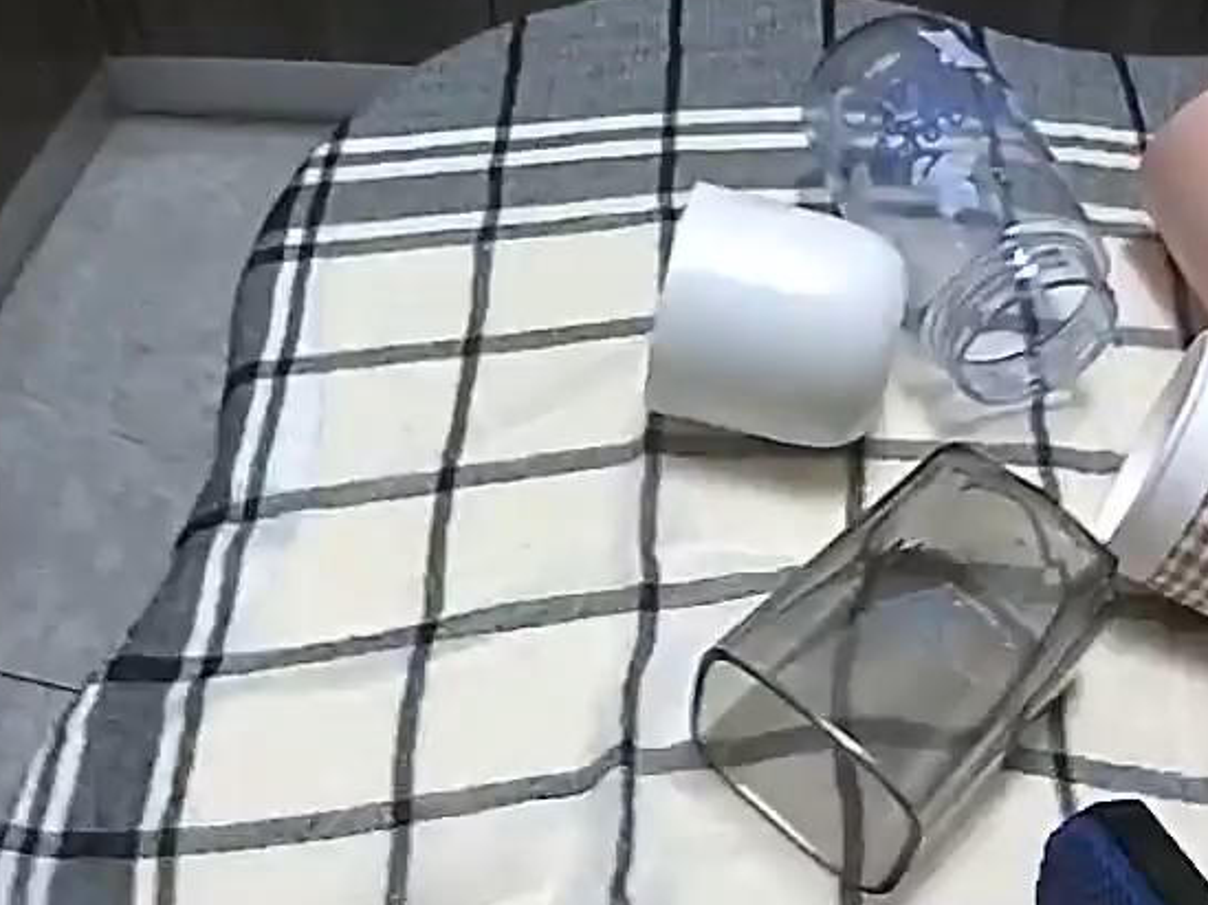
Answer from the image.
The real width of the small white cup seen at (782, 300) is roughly 6.6 cm.
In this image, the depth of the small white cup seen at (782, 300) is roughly 35.5 cm.
